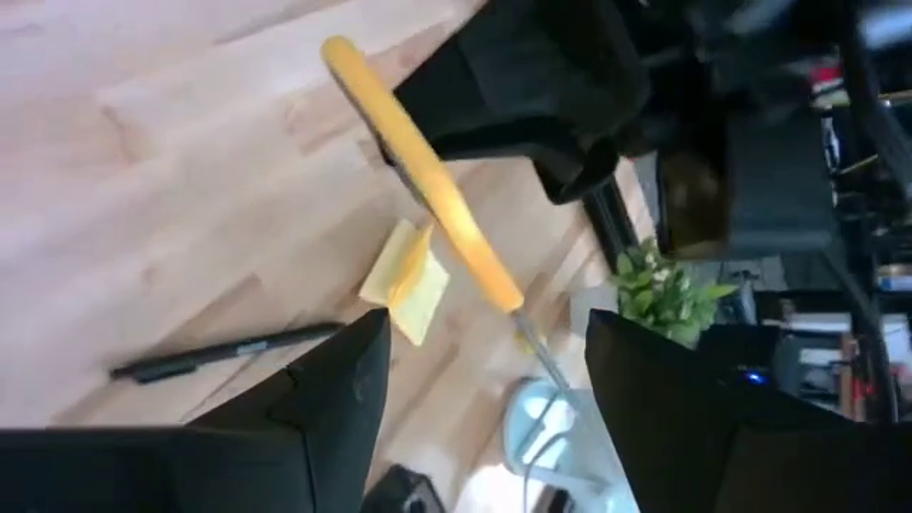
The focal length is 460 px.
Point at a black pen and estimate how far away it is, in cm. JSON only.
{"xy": [157, 368], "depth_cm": 25.4}
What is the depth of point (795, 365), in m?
3.175
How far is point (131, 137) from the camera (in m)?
0.260
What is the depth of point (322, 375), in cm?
7.1
